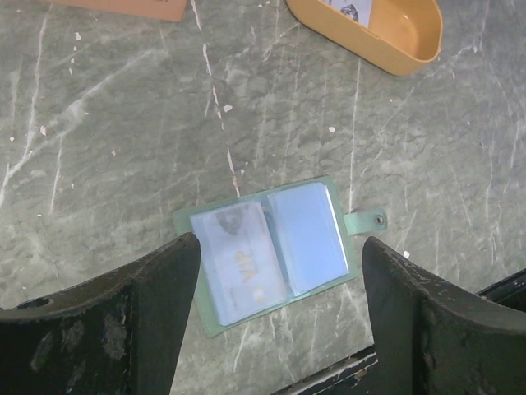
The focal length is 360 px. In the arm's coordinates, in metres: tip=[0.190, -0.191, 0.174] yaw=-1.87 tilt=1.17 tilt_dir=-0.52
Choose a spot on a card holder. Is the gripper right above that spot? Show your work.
Card holder: pixel (309, 239)
Spot straight below the gripper: (193, 260)
Error right in the picture ≈ 0.100 m
Error up in the picture ≈ 0.023 m
Picture right, in the arm's axes = (cos(yaw), sin(yaw)) = (cos(-1.87), sin(-1.87)) = (-0.295, -0.956)
Picture up, in the arm's axes = (-sin(yaw), cos(yaw)) = (0.956, -0.295)
Move = error right * picture right + error up * picture up = 0.100 * (-0.295, -0.956) + 0.023 * (0.956, -0.295) = (-0.008, -0.102) m
Goal = tip + move = (0.190, -0.191) + (-0.008, -0.102) = (0.182, -0.293) m
Distance to move = sqrt((-0.008)^2 + (-0.102)^2) = 0.102 m
Lined up (within 0.02 m)? 0.102 >= 0.02, so no
